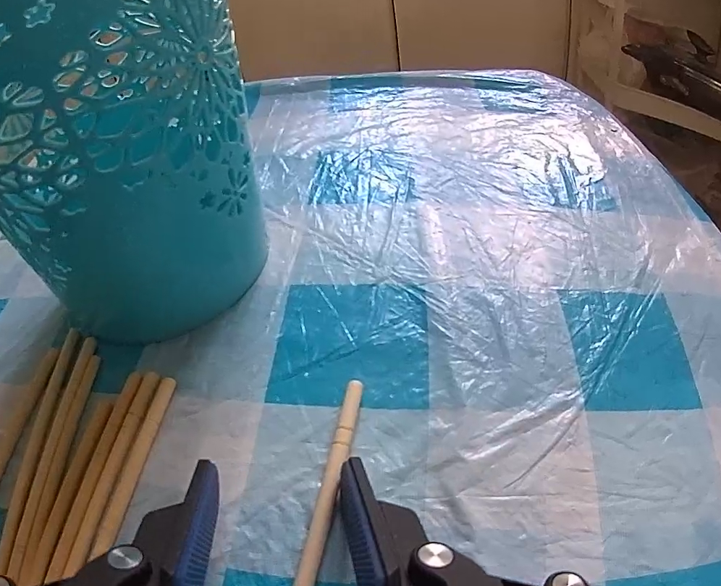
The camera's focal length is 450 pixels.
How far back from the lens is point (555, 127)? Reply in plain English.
27.0 centimeters or so.
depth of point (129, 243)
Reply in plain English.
Its depth is about 12.8 centimeters.
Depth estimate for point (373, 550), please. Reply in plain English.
It's about 7.7 centimeters away.
